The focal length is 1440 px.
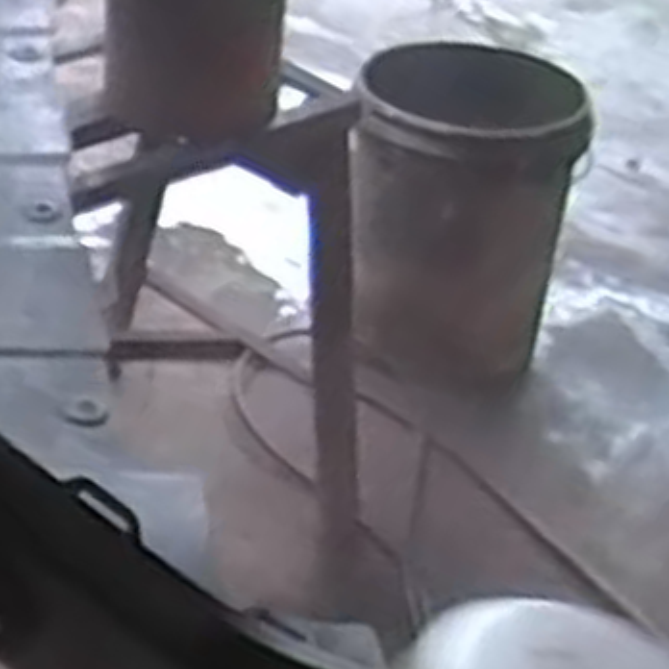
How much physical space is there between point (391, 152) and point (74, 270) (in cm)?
67.9

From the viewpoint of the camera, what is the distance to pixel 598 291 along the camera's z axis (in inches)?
79.71

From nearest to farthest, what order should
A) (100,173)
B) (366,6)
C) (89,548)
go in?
1. (89,548)
2. (100,173)
3. (366,6)

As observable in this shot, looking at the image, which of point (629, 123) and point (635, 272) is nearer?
point (635, 272)

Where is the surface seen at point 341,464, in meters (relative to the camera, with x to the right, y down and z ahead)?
(0.007, 0.145, 1.629)

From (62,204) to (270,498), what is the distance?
58.8 centimetres

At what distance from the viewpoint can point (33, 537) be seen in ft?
1.964

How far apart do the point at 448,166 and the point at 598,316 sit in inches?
17.07

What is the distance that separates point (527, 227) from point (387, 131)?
0.202 metres

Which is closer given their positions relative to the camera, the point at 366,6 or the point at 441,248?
the point at 441,248

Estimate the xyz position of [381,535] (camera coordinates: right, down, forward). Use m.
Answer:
(0.052, 0.223, 1.616)

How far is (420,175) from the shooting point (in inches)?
65.95

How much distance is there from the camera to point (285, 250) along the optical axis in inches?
85.74

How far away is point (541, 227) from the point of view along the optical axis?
5.517ft

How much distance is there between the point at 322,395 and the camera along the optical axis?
162.9 centimetres

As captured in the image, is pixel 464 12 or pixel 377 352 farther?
pixel 464 12

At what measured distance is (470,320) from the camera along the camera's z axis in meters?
1.815

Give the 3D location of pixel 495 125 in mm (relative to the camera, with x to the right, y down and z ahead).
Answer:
(184, -239, 1640)

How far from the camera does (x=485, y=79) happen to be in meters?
1.726

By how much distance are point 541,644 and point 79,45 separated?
1.183m

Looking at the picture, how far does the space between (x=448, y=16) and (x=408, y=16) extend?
0.082 meters

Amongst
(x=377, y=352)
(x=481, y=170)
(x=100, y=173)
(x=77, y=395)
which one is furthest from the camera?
(x=377, y=352)

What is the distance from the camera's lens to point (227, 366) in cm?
171.0
